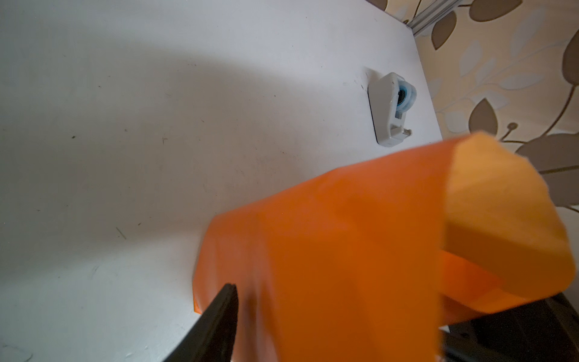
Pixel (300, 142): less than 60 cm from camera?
Yes
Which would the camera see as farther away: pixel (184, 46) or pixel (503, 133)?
pixel (503, 133)
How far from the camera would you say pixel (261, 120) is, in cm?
25.0
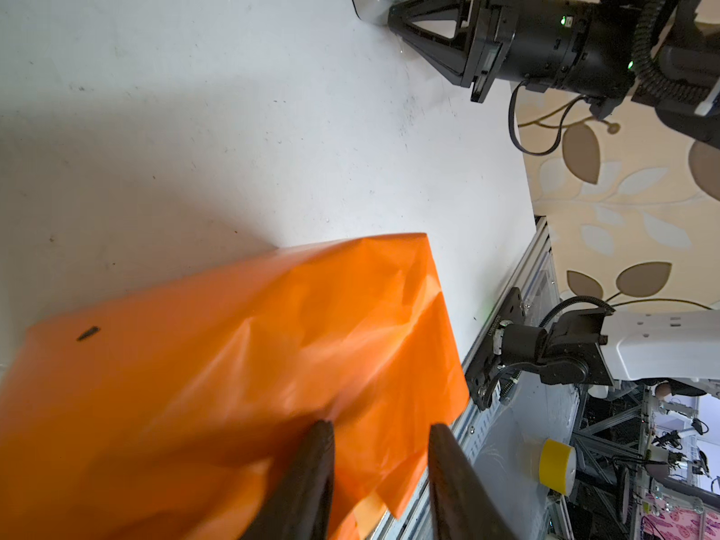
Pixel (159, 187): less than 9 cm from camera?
No
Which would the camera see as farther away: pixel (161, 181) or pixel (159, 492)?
pixel (161, 181)
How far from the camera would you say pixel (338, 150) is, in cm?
25.4
